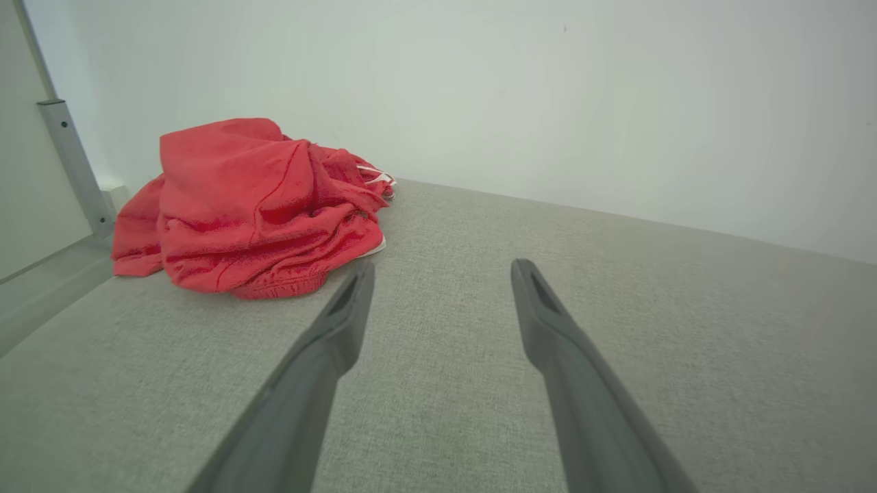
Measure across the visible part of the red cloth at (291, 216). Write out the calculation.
True span ≈ 23.5 cm
Opposite edges: (144, 187), (382, 235)
Span in the image = √((382 − 144)² + (235 − 187)²) = 243 px
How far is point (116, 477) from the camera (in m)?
0.166
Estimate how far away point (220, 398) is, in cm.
20.1
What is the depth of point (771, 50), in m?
0.507
